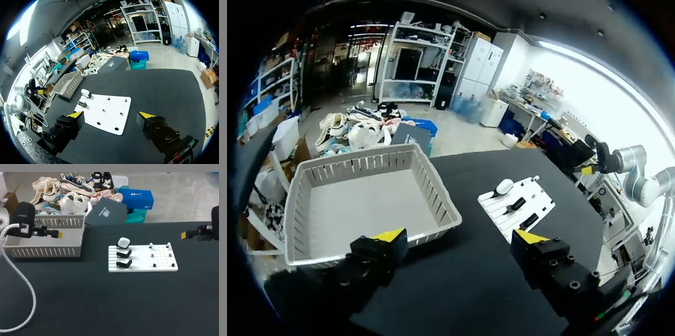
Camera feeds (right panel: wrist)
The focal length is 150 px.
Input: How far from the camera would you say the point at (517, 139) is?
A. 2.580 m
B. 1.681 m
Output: A
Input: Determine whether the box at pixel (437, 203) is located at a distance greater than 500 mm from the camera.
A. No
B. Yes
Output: A
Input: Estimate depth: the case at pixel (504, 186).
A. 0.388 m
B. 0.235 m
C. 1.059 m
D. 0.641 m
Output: A
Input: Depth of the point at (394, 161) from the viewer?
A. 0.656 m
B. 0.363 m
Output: B
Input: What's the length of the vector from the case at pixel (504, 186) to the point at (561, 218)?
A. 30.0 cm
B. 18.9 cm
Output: A
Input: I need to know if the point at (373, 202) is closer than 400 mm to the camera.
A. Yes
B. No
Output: A
